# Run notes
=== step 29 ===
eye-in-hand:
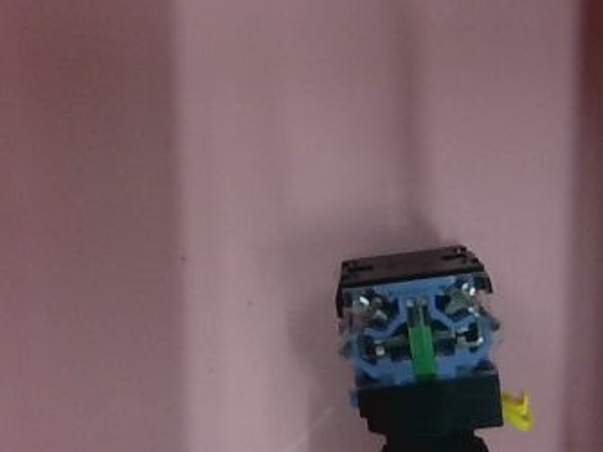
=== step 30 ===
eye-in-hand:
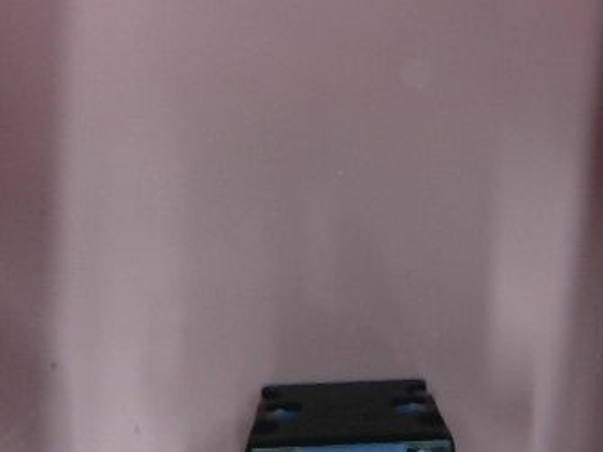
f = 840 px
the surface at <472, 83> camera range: 15 centimetres.
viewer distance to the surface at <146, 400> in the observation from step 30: 16 centimetres.
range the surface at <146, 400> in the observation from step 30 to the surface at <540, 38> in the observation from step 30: 10 centimetres.
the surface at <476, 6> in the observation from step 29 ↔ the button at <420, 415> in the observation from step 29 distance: 10 centimetres.
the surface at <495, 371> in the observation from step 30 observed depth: 16 centimetres.
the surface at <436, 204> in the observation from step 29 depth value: 21 centimetres.
